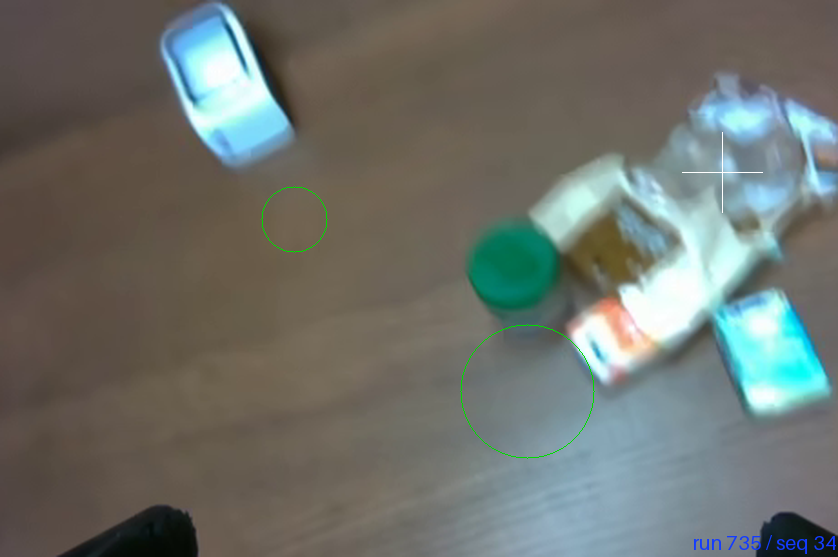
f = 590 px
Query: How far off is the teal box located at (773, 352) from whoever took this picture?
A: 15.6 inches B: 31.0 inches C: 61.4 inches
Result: A: 15.6 inches
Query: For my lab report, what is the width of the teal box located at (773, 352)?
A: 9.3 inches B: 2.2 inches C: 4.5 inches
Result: B: 2.2 inches
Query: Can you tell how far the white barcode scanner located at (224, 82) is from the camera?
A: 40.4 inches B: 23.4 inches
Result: B: 23.4 inches
